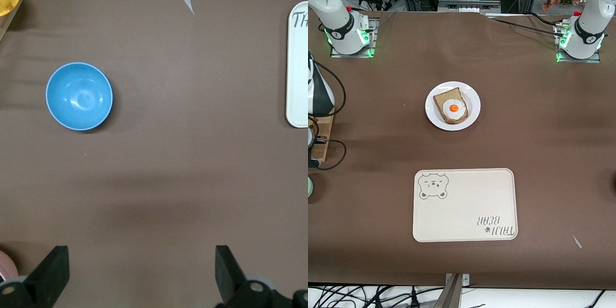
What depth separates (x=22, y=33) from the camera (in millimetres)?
534

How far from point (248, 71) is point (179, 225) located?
0.384 metres

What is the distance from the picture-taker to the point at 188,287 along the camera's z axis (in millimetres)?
613

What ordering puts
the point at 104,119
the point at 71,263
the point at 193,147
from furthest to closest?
the point at 71,263
the point at 193,147
the point at 104,119

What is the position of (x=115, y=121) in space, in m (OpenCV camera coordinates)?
(-0.086, -0.072, 0.558)

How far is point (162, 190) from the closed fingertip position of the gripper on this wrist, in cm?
41.8

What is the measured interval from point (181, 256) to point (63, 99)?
0.453 m

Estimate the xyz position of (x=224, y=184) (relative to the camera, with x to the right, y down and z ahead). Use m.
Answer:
(0.164, 0.071, 0.578)

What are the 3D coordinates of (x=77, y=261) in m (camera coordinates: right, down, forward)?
(-0.187, 0.263, 0.604)

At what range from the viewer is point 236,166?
1.876 ft

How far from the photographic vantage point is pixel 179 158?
1.869 feet

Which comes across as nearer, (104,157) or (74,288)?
(104,157)

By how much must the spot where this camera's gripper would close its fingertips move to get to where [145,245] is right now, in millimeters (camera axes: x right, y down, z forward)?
(-14, 157, 435)

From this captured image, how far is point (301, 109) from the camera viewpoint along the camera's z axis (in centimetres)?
55.3

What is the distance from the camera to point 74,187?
57.9cm

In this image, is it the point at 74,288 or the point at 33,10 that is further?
the point at 74,288

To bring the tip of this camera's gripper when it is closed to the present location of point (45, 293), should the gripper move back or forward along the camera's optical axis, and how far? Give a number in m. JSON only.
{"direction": "back", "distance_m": 0.044}

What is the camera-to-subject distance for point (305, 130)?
1.840 ft

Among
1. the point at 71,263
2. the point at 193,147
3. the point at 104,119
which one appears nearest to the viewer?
the point at 104,119

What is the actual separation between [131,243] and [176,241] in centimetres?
10.9

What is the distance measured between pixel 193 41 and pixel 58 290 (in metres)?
0.529

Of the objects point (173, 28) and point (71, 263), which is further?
point (71, 263)

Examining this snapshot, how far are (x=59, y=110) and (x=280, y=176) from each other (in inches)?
20.42

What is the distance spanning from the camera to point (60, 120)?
516mm

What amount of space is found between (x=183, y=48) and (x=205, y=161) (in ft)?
0.832

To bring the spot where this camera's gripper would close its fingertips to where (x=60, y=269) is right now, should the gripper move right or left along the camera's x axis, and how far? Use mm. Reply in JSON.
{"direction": "left", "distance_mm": 45}

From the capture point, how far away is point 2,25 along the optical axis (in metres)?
0.517
